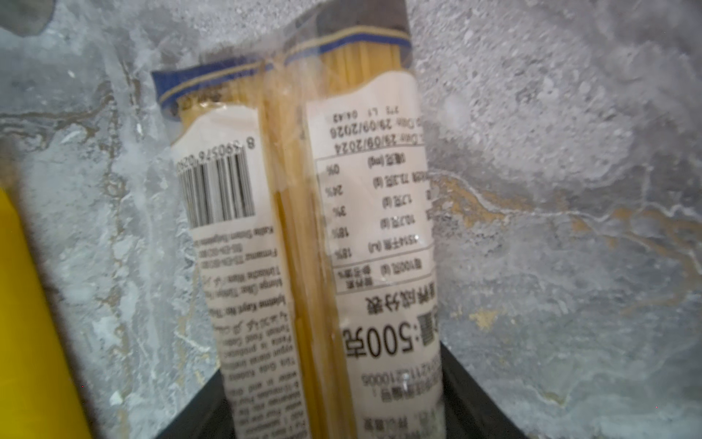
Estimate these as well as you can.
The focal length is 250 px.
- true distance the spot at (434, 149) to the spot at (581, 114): 5.3 cm
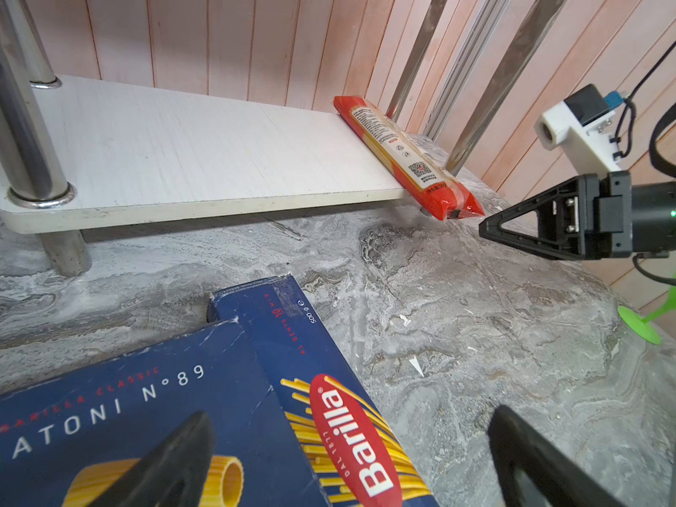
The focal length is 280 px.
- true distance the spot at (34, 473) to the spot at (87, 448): 1.5 cm
